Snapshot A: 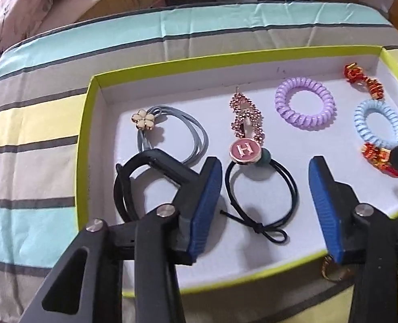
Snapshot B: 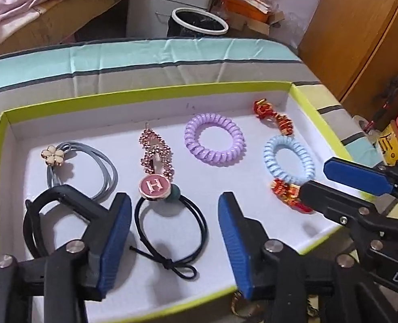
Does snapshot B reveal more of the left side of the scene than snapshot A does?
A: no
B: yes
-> A
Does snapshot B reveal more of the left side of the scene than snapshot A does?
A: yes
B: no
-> B
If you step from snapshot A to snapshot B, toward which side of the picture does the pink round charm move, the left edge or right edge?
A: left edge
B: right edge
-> A
